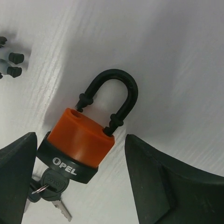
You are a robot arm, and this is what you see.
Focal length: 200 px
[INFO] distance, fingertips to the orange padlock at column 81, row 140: 1.2 cm.
